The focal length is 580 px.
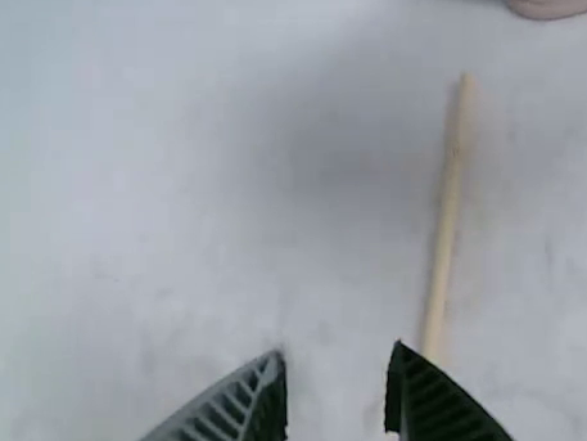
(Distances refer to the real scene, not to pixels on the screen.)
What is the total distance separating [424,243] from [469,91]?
5.5cm

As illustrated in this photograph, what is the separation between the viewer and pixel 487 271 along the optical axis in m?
0.173

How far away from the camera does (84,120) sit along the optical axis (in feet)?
0.764

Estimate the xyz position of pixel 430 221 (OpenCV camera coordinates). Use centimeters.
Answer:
(4.3, 0.0, 18.3)

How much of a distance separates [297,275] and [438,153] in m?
0.061

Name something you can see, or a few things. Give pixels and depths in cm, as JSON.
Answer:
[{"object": "bare table", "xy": [102, 138], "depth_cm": 22.7}, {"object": "loose wooden chopstick", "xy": [446, 215], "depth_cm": 18.2}]

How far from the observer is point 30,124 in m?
0.239

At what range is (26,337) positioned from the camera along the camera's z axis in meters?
0.202

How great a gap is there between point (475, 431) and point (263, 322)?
0.096 meters

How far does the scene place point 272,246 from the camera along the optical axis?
192mm

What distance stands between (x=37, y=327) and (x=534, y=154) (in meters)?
0.174

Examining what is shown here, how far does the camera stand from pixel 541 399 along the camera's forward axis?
0.158m

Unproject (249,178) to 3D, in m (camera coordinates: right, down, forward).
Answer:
(-0.015, -0.015, 0.204)

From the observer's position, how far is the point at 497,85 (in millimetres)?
193

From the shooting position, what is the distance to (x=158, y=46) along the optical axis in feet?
0.775
